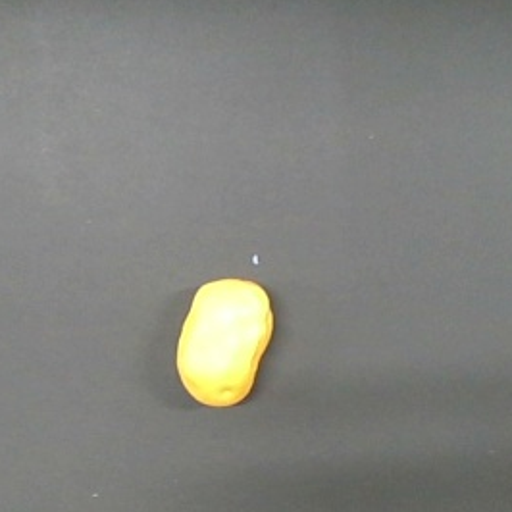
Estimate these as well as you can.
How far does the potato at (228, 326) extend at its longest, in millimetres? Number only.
91

